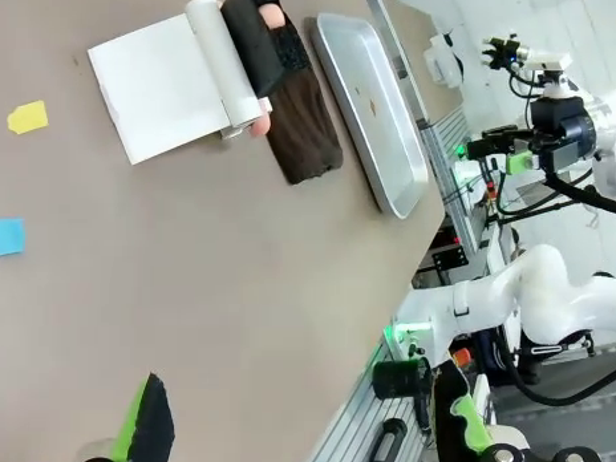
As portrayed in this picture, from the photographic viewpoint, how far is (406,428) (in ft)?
3.006

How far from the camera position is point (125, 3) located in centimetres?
38.6

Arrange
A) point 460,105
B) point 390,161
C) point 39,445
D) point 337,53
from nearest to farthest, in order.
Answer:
point 39,445
point 337,53
point 390,161
point 460,105

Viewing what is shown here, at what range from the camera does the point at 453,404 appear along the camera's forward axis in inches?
4.47

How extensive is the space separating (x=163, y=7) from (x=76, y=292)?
0.990ft

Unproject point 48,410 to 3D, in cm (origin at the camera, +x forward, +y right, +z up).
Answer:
(25.1, -15.7, -11.2)

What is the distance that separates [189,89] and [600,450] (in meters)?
3.522

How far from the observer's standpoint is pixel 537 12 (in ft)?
10.046

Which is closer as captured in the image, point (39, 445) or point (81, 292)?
point (39, 445)

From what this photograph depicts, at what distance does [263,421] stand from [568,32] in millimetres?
3647

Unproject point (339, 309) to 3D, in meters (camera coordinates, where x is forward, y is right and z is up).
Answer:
(0.584, 0.039, -0.096)

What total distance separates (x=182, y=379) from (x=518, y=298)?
81.8 cm

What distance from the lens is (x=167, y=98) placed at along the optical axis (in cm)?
35.7

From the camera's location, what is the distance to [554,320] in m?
0.858

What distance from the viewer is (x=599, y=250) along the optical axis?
326.5 centimetres

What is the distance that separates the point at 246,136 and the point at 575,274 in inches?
144.14

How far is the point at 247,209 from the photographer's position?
1.557 ft

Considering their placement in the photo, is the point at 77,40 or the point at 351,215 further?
the point at 351,215

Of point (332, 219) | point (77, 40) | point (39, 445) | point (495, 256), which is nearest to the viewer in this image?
point (39, 445)

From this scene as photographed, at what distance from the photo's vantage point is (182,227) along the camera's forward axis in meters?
0.392

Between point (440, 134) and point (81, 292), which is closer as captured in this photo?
point (81, 292)

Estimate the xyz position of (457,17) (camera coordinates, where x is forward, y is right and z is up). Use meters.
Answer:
(3.346, 1.176, 1.619)

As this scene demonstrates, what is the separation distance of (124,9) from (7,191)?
217 millimetres
